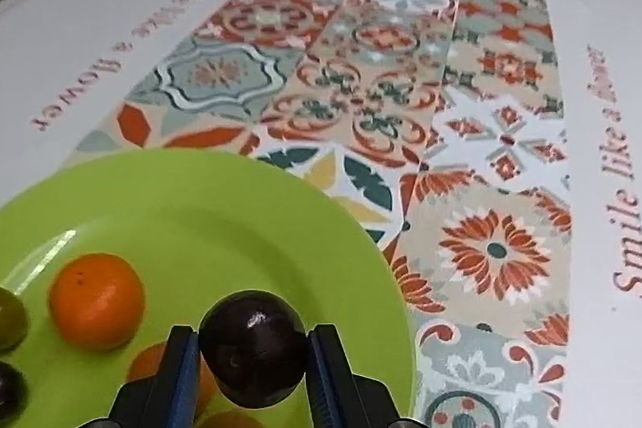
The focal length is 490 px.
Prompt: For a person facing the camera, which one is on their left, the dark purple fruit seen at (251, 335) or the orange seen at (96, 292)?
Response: The dark purple fruit

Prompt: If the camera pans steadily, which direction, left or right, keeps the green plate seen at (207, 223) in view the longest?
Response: Left

